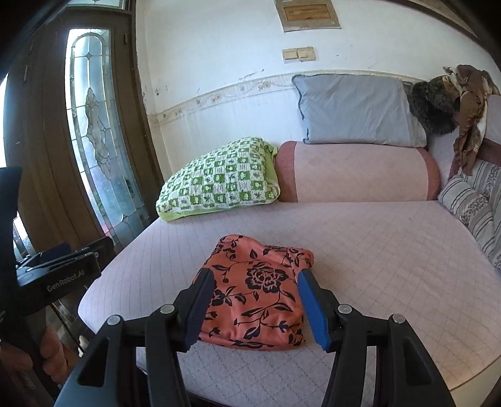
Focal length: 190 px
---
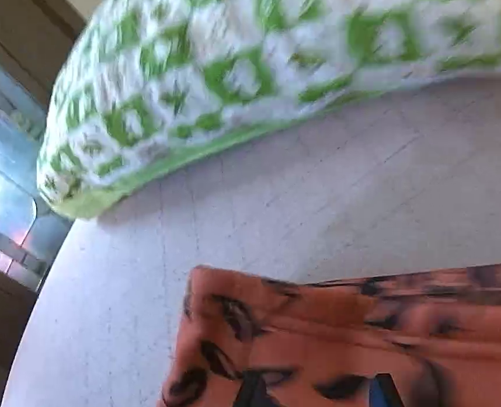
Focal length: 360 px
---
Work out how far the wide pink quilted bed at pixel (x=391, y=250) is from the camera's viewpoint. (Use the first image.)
Its depth is about 41.1 centimetres.
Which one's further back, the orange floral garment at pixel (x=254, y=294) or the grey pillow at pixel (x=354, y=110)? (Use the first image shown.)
It would be the grey pillow.
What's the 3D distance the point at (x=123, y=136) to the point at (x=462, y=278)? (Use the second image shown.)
~26.1 centimetres
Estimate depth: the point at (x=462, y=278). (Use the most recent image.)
13.3 centimetres or so.
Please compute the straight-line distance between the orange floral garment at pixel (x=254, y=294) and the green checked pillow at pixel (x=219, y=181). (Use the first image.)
Approximately 50.3 centimetres.
